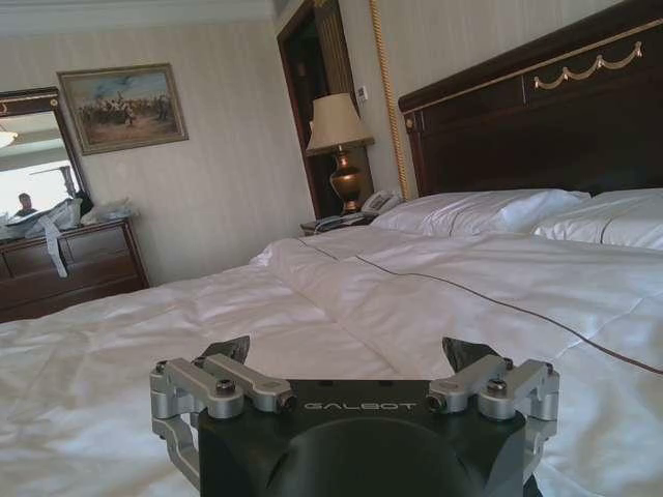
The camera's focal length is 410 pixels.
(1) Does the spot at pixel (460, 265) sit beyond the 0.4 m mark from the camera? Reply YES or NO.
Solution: YES
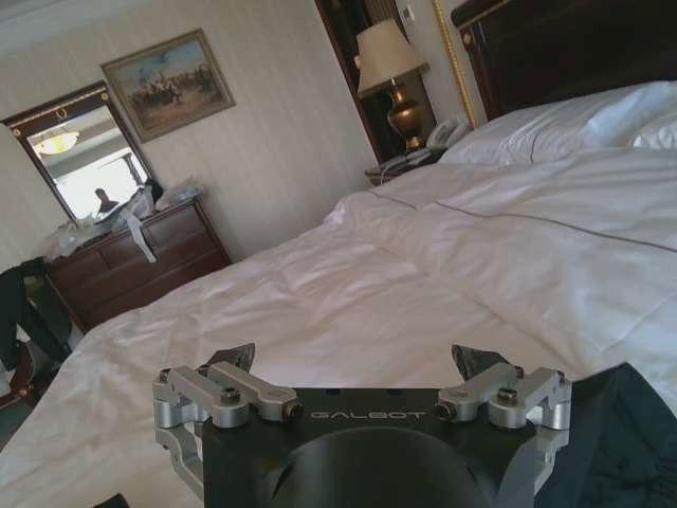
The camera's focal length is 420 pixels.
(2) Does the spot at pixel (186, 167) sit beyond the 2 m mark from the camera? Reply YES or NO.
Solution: YES
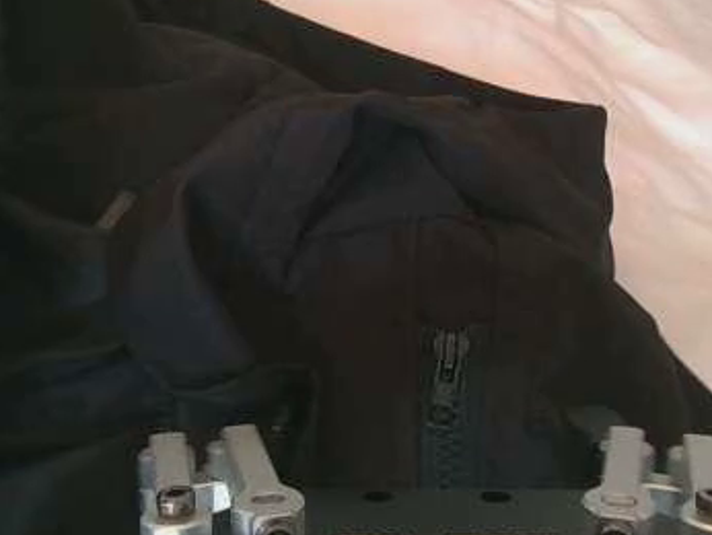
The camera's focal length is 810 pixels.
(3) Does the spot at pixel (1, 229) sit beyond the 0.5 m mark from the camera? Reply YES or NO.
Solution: NO
